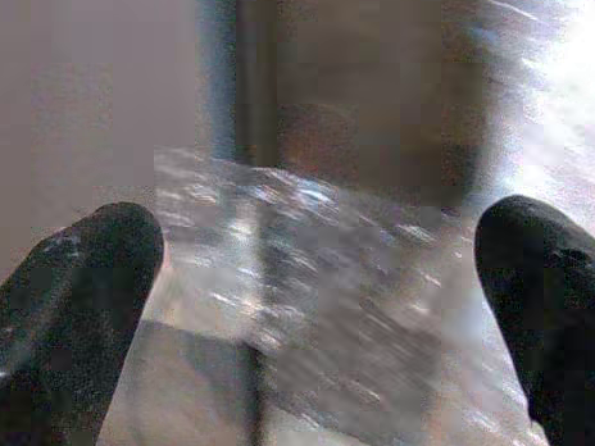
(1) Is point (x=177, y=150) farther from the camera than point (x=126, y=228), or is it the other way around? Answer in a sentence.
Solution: My answer is point (x=177, y=150).
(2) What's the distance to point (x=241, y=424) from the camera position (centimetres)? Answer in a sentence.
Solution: It's about 18.7 centimetres away.
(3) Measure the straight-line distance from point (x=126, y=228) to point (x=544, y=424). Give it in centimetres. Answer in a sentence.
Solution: My estimate is 7.2 centimetres.
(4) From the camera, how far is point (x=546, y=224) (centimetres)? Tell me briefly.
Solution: Roughly 8.5 centimetres.
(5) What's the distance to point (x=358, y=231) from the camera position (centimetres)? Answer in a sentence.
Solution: It's about 12.9 centimetres away.
